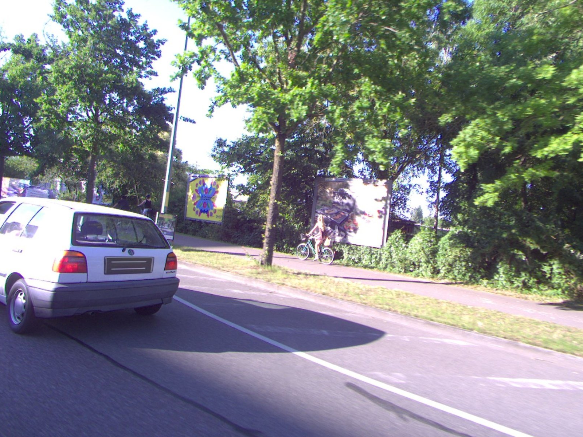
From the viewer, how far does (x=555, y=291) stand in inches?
432

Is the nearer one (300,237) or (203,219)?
(300,237)

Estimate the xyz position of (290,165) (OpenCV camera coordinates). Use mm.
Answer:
(-8, -2424, 17253)

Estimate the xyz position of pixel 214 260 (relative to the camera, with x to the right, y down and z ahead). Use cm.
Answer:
(-242, 127, 1148)

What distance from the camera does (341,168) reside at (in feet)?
25.7

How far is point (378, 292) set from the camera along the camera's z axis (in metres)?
9.05

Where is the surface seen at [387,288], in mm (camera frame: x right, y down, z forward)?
(2688, 1870, 9821)

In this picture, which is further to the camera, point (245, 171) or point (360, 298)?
point (245, 171)

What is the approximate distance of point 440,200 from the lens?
22748 millimetres

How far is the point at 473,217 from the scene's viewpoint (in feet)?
40.9

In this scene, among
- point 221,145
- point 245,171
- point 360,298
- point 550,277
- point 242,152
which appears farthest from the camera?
point 245,171

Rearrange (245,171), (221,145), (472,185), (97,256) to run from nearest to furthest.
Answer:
(97,256) → (472,185) → (221,145) → (245,171)

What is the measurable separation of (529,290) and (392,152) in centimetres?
778

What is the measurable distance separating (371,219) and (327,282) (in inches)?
255

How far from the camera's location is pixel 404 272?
13.4 meters

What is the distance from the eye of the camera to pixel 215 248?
15.3 m

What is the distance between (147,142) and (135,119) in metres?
0.96

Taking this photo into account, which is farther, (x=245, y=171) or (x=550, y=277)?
(x=245, y=171)

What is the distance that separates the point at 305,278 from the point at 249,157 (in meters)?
10.9

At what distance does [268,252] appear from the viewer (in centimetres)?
1025

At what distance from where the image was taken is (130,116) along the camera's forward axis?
53.8 ft

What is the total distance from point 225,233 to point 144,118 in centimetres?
686

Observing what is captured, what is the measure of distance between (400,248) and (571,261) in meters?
5.77
